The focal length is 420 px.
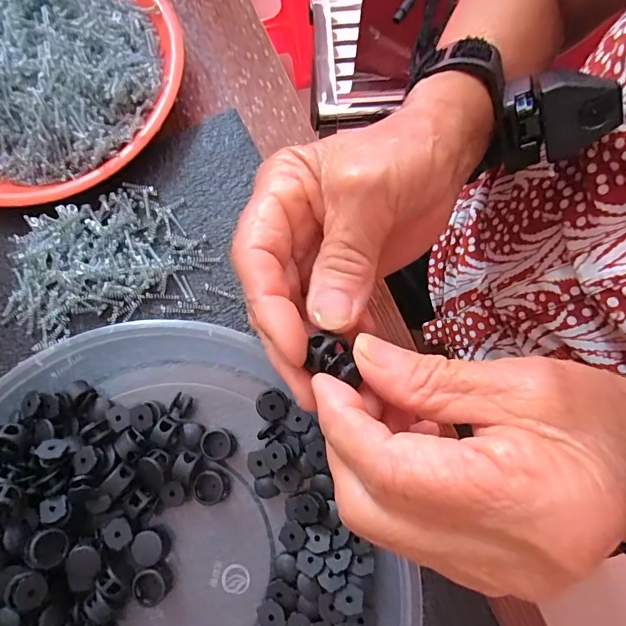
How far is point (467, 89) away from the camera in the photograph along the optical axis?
204mm

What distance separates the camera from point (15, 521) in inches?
7.31

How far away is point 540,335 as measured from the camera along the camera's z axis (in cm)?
27.6

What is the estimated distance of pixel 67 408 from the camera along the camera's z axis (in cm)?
21.0

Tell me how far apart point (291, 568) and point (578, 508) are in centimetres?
14.8

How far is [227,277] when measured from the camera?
252 millimetres

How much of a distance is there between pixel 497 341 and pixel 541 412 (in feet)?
0.643

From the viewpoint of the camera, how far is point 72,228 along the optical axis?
0.247 m

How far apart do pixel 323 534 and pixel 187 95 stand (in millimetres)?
295

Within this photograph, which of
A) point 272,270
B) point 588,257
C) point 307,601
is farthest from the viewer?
point 588,257

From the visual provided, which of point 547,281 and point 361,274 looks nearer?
point 361,274

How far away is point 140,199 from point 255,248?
0.145m

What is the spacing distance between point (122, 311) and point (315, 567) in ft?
0.580

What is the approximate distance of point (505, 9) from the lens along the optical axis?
0.250 m

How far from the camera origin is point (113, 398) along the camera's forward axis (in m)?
0.229

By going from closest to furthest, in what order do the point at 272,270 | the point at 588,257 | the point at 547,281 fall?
the point at 272,270
the point at 588,257
the point at 547,281

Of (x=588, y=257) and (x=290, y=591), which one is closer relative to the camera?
(x=290, y=591)

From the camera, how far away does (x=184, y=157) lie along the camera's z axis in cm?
27.5

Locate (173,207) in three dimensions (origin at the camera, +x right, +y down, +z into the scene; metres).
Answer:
(-0.089, -0.066, 0.265)

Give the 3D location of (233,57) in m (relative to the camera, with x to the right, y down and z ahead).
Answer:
(-0.060, -0.187, 0.316)

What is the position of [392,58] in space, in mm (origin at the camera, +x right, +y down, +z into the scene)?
(102, -332, 579)

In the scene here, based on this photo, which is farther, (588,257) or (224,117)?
(224,117)

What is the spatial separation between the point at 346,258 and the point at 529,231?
172mm
